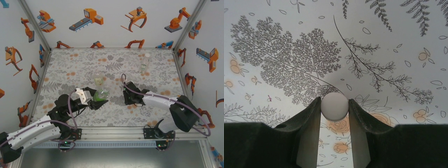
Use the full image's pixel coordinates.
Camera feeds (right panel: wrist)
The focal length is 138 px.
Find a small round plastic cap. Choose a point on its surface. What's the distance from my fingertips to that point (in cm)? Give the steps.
Where the fingertips would meet: pixel (335, 101), depth ≈ 14.9 cm
Small round plastic cap: pixel (335, 106), depth ≈ 13.5 cm
Ahead = object depth - fingertip depth = 13.5 - 14.9 = -1.4 cm
Right of the fingertips ≈ 0.0 cm
Down from the fingertips ≈ 0.3 cm
Distance = √(ahead² + right² + down²) = √((-1.4)² + 0.0² + 0.3²) = 1.4 cm
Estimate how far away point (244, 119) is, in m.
0.19
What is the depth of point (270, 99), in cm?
17.0
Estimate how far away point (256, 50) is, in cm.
14.9
